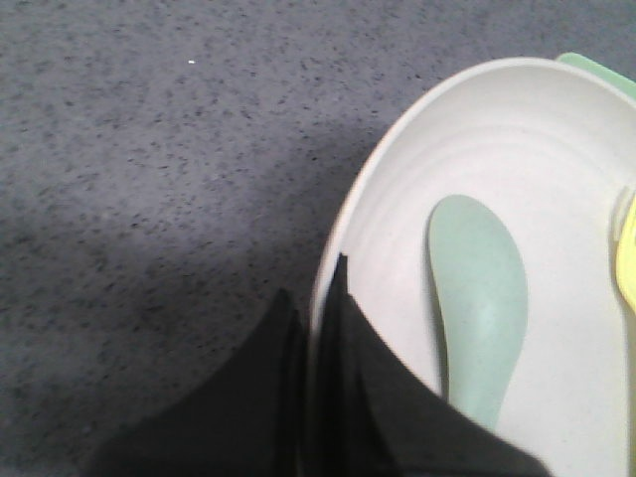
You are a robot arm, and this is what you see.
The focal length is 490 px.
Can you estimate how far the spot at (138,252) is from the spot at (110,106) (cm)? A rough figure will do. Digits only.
7

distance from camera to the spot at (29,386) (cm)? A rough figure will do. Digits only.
17

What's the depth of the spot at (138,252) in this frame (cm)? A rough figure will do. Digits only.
20

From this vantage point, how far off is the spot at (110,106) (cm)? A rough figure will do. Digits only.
22

